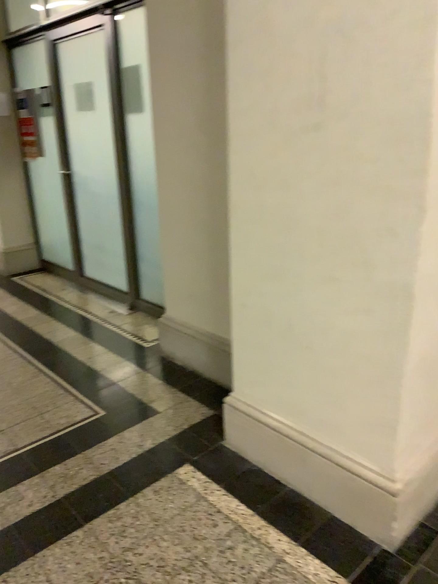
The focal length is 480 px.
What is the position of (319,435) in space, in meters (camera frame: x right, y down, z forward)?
(0.37, 0.55, 1.79)

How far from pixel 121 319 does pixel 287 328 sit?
2.13m

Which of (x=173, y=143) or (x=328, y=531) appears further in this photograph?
(x=173, y=143)

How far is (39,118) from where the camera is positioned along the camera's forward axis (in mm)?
4219

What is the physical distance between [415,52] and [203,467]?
1.70 meters

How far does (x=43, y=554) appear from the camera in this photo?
5.38 ft

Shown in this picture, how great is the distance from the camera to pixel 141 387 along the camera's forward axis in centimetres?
273

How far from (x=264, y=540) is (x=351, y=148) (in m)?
1.33

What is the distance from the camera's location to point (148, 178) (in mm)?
3549

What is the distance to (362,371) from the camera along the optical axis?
1.61 m

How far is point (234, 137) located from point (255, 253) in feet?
1.41

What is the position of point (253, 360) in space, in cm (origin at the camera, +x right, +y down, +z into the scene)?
(14, 31, 200)

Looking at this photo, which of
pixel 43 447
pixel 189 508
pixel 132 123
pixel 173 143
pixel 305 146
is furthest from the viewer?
pixel 132 123

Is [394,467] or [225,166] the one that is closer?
[394,467]

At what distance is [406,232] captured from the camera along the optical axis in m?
1.37

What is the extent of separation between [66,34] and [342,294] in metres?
3.14

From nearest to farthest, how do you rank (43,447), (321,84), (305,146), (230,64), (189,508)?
(321,84) < (305,146) < (230,64) < (189,508) < (43,447)

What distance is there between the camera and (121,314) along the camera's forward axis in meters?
3.77

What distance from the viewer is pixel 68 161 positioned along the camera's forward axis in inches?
165

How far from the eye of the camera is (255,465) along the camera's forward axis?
206cm

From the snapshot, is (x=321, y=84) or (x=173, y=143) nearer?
(x=321, y=84)

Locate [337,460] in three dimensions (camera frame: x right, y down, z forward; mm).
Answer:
(428, 627, 1734)

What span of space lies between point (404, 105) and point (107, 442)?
6.00ft
